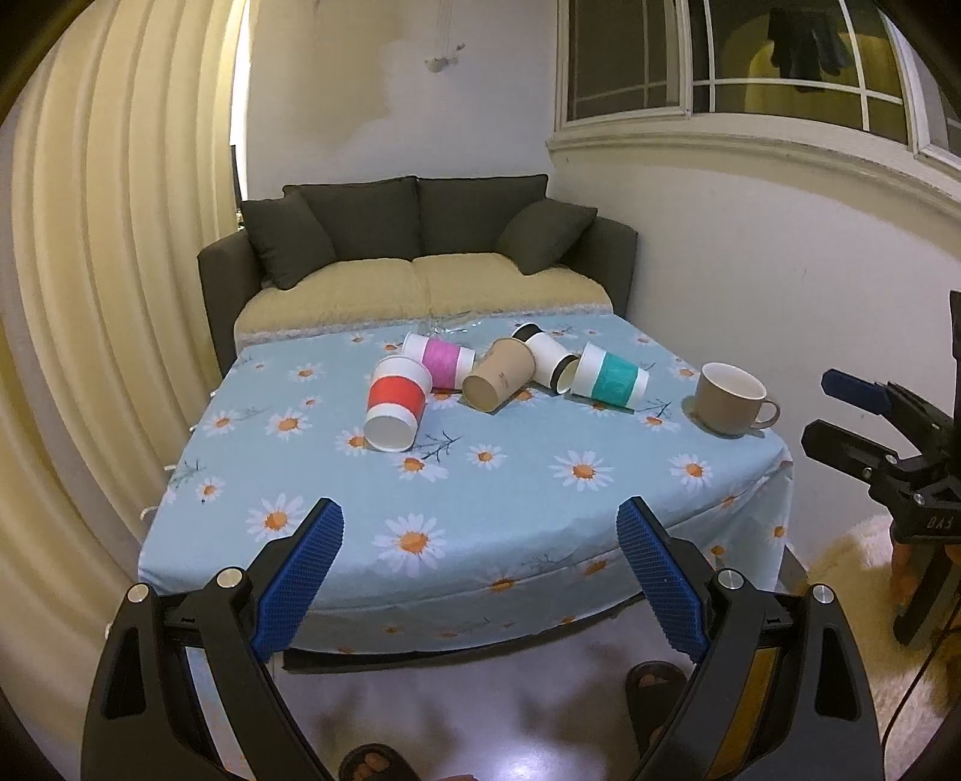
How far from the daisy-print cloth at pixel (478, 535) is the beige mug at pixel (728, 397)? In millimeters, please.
339 mm
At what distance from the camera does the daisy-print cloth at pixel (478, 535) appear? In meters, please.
0.298 m
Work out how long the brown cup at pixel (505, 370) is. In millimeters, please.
103 mm
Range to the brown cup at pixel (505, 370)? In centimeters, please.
44.0 cm
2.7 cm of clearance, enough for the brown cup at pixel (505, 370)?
Nope
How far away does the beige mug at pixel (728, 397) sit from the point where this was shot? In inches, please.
15.1 in
